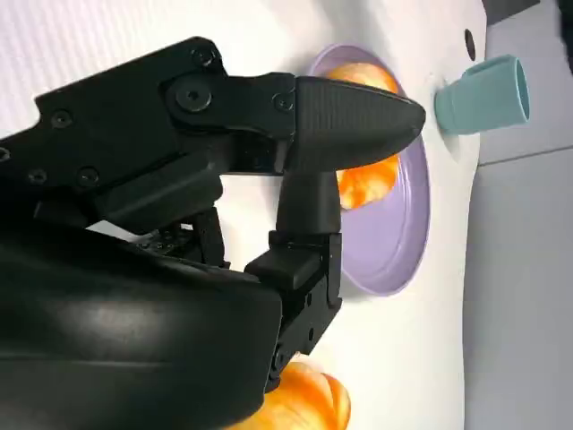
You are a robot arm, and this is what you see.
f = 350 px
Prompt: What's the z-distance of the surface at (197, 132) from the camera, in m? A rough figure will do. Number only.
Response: 0.07

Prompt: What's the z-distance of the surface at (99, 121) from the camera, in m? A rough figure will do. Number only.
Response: 0.07

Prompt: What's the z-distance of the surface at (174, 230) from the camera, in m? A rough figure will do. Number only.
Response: 0.13

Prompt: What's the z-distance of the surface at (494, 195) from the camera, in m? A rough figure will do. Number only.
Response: 0.56

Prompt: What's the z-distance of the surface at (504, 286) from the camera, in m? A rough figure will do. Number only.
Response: 0.49

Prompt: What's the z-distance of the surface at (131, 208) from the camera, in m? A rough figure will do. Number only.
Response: 0.07

